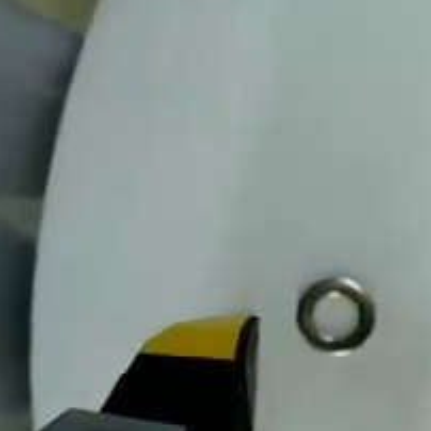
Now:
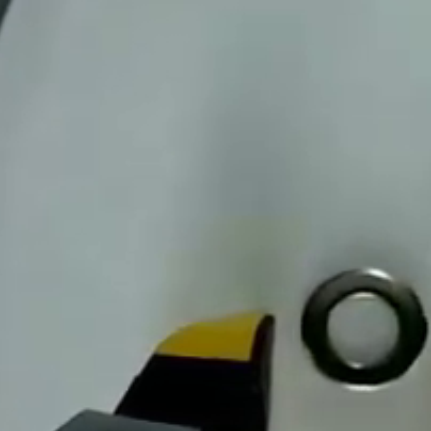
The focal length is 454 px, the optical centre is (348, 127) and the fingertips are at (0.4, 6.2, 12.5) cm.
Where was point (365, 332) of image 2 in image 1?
[336, 316]
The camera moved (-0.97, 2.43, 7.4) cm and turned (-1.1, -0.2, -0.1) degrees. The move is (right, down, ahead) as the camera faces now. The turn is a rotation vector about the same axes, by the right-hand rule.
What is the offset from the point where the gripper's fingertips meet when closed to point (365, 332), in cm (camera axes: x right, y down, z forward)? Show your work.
Same point in image 1: (336, 316)
Lens distortion: noticeable, but triangulation still works here
With the camera's turn undone = (336, 316) rotated by (1.1, 0.2, 0.1) degrees = (337, 306)
Shift in x = 337 − 365 = -28 px
Pixels from centre = 337 − 348 = -11 px
Depth = (focal length × move right − pixels from centre × move ahead) / shift = (454 × (-0.97) − (-11) × 7.4) / (-28) = (-440.38 − (-81.4)) / (-28) = -358.98 / (-28) = 12.8 cm
Right of the camera ≈ 0.5 cm
Down from the camera ≈ 6.2 cm
From the fingertips = (right, down, depth) − fingertips = (0.5, 6.2, 12.8) − (0.4, 6.2, 12.5) = (0.1, 0.0, 0.3) cm
Between the fingers? yes
